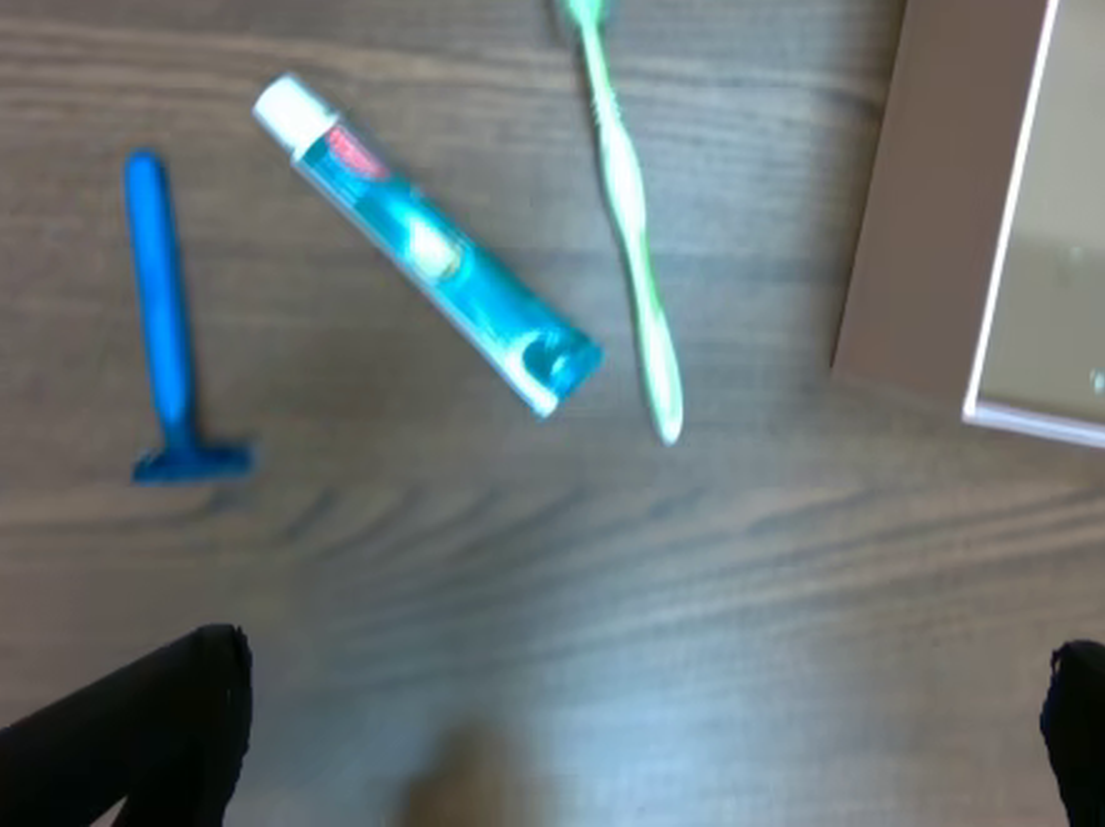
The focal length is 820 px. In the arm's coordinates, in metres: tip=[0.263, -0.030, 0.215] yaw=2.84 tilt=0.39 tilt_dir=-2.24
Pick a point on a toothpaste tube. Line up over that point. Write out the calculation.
Toothpaste tube: pixel (531, 343)
Spot straight below the gripper: (564, 411)
Gap right in the image: about -0.012 m
Gap up in the image: about 0.027 m
Image right, in the arm's axes = (cos(yaw), sin(yaw)) = (cos(2.84), sin(2.84)) = (-0.955, 0.297)
Image up, in the arm's axes = (-sin(yaw), cos(yaw)) = (-0.297, -0.955)
Move = gap right * image right + gap up * image up = -0.012 * (-0.955, 0.297) + 0.027 * (-0.297, -0.955) = (0.003, -0.029) m
New position = tip + move = (0.263, -0.030) + (0.003, -0.029) = (0.266, -0.059) m
Length of the move = sqrt(0.003^2 + (-0.029)^2) = 0.029 m
Lined up to begin with (within 0.02 m)? 0.029 >= 0.02, so no
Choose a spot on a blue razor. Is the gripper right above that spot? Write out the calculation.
Blue razor: pixel (186, 463)
Spot straight below the gripper: (564, 411)
Gap right in the image: about -0.133 m
Gap up in the image: about -0.016 m
Image right, in the arm's axes = (cos(yaw), sin(yaw)) = (cos(2.84), sin(2.84)) = (-0.955, 0.297)
Image up, in the arm's axes = (-sin(yaw), cos(yaw)) = (-0.297, -0.955)
Move = gap right * image right + gap up * image up = -0.133 * (-0.955, 0.297) + (-0.016) * (-0.297, -0.955) = (0.132, -0.024) m
New position = tip + move = (0.263, -0.030) + (0.132, -0.024) = (0.395, -0.054) m
Length of the move = sqrt(0.132^2 + (-0.024)^2) = 0.134 m
Lined up (within 0.02 m)? 0.134 >= 0.02, so no
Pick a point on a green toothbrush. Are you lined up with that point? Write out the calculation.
Green toothbrush: pixel (618, 178)
Spot straight below the gripper: (564, 411)
Gap right in the image: about 0.020 m
Gap up in the image: about 0.088 m
Image right, in the arm's axes = (cos(yaw), sin(yaw)) = (cos(2.84), sin(2.84)) = (-0.955, 0.297)
Image up, in the arm's axes = (-sin(yaw), cos(yaw)) = (-0.297, -0.955)
Move = gap right * image right + gap up * image up = 0.020 * (-0.955, 0.297) + 0.088 * (-0.297, -0.955) = (-0.045, -0.078) m
New position = tip + move = (0.263, -0.030) + (-0.045, -0.078) = (0.218, -0.108) m
Length of the move = sqrt((-0.045)^2 + (-0.078)^2) = 0.090 m
Lined up (within 0.02 m)? 0.090 >= 0.02, so no
